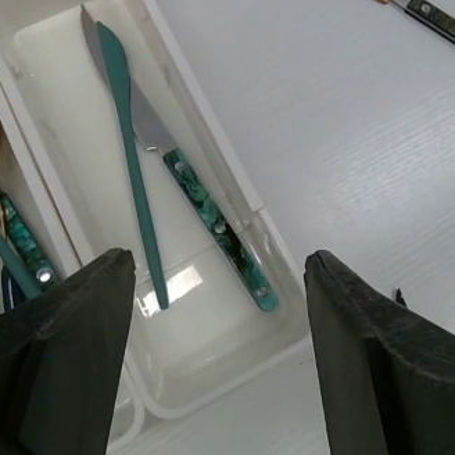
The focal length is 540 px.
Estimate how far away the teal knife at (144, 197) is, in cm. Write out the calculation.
True span ≈ 18.3 cm
Opposite edges: (108, 28), (168, 305)
Span in the image = √((168 − 108)² + (305 − 28)²) = 283 px
Depth = focal length × true span ÷ span in the image = 540 × 18.3 ÷ 283 = 34.9 cm
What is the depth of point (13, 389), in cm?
7.3
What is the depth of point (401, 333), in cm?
8.5
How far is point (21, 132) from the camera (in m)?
0.291
